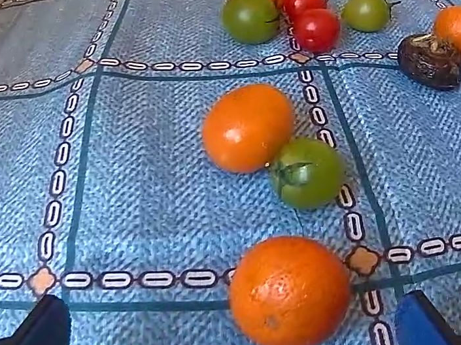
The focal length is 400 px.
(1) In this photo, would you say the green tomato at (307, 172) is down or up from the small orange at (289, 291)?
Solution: up
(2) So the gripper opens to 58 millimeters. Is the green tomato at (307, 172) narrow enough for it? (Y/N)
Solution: Y
